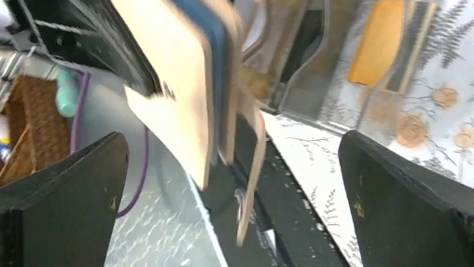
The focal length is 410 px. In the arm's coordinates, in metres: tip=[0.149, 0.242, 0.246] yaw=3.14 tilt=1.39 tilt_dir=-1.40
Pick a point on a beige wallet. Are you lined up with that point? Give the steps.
Beige wallet: pixel (177, 112)
Going straight down, the gripper lands at: (455, 209)
Gap right in the image ≈ -0.031 m
Gap up in the image ≈ 0.019 m
Image right, in the arm's axes = (cos(yaw), sin(yaw)) = (cos(3.14), sin(3.14)) = (-1.000, 0.002)
Image up, in the arm's axes = (-sin(yaw), cos(yaw)) = (-0.002, -1.000)
Move = gap right × image right + gap up × image up = -0.031 × (-1.000, 0.002) + 0.019 × (-0.002, -1.000) = (0.031, -0.019) m
Target = tip + move = (0.149, 0.242) + (0.031, -0.019) = (0.180, 0.223) m
Length of the move = √(0.031² + (-0.019)²) = 0.036 m
Lined up (within 0.02 m)? 0.036 ≥ 0.02, so no
